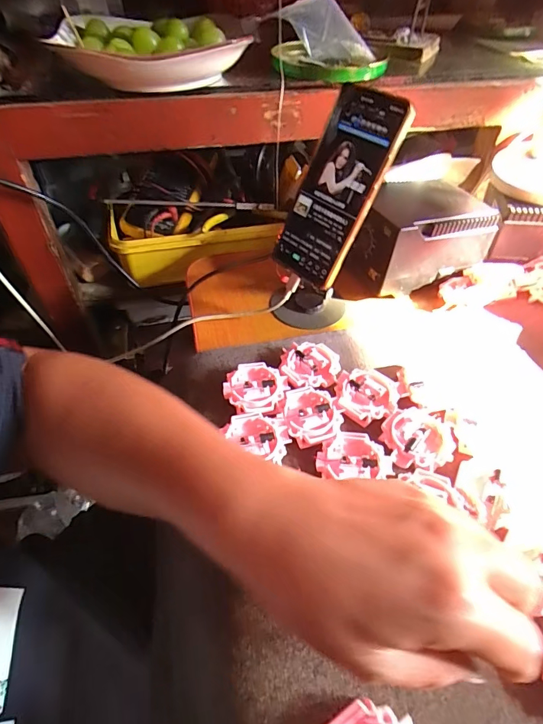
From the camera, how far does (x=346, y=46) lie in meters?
0.479

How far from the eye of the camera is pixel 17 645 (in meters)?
0.252

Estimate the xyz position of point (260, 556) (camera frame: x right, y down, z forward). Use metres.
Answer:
(-0.005, 0.081, 0.172)

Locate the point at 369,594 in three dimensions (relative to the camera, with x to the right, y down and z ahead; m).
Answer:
(0.038, 0.088, 0.157)

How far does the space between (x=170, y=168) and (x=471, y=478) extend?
558mm

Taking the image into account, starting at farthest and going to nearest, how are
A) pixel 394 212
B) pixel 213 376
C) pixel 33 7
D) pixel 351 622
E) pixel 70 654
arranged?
1. pixel 33 7
2. pixel 394 212
3. pixel 213 376
4. pixel 70 654
5. pixel 351 622

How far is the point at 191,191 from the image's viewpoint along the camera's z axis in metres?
0.598

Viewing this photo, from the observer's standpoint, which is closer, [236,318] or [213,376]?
[213,376]

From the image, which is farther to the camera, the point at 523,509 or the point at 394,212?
the point at 394,212

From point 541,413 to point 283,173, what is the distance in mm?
427

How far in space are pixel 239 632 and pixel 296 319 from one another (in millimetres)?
294

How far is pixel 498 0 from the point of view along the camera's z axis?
28.33 inches

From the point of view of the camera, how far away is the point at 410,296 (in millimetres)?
478

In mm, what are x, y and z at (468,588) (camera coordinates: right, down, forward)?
(75, 86, 158)

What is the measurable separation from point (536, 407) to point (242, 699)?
0.318 metres

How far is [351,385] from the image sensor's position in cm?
36.1

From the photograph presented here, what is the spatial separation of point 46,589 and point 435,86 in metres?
0.604

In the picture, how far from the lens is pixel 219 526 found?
0.611 feet

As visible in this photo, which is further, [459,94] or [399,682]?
[459,94]

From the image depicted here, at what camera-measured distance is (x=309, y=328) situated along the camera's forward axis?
43.9cm

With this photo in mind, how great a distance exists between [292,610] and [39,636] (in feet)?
0.658

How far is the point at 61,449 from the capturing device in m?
0.257

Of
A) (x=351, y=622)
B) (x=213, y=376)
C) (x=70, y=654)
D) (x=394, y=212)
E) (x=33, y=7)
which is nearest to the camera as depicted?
(x=351, y=622)
